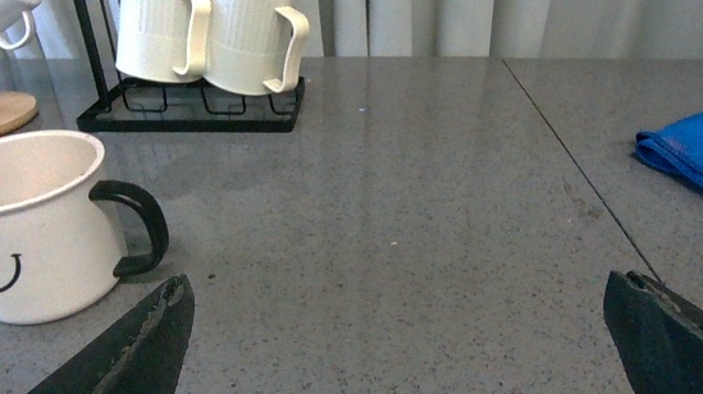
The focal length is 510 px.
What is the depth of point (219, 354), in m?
0.280
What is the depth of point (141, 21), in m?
0.457
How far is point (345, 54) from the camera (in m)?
0.750
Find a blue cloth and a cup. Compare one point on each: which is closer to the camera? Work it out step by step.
Blue cloth: pixel (699, 151), depth ≈ 42.3 cm
Cup: pixel (30, 223), depth ≈ 26.0 cm
Compare the depths: 26.0 < 42.3
Closer: cup
